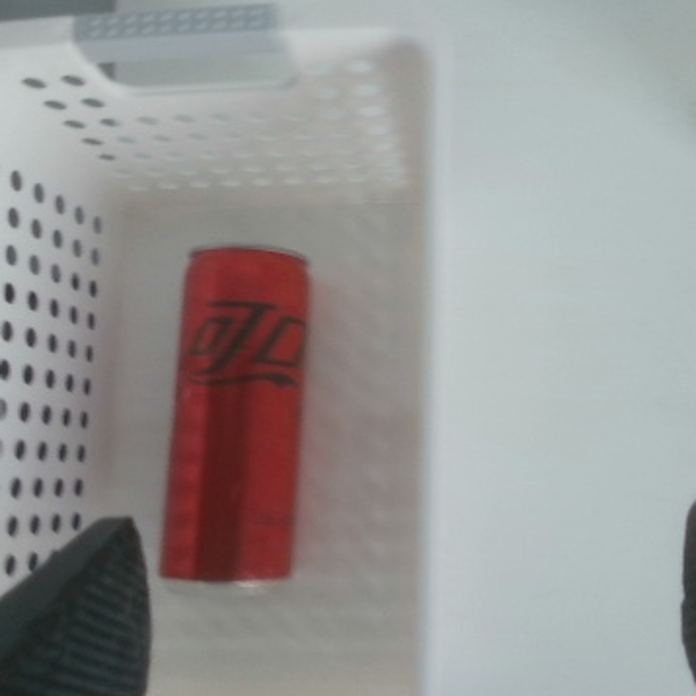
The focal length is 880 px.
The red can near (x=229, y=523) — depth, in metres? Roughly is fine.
around 0.34 metres

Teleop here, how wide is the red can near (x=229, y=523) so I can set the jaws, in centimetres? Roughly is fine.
around 5 centimetres

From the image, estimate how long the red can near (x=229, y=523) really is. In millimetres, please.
around 132 millimetres

